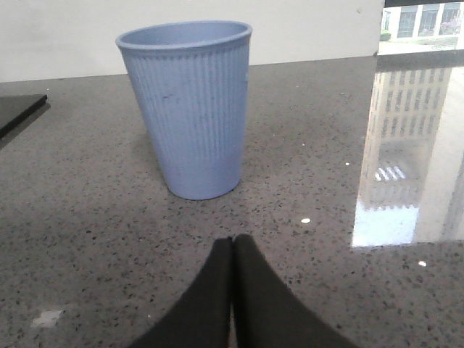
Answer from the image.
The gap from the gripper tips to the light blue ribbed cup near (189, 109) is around 11.0 centimetres.
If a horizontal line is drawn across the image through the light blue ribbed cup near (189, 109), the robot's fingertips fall below it.
